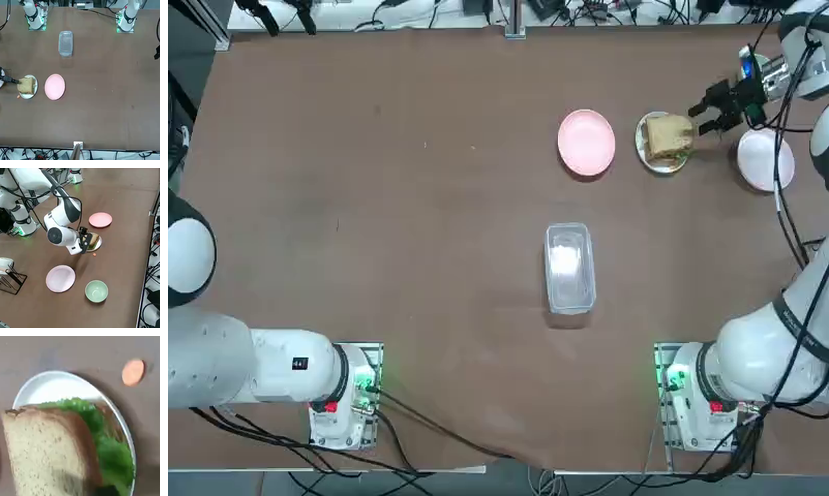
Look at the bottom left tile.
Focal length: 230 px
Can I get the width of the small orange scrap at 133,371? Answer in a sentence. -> The small orange scrap at 133,371 measures 2.1 centimeters across.
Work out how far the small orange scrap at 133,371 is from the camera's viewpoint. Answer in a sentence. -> The camera sees the small orange scrap at 133,371 at a depth of 20.6 centimeters.
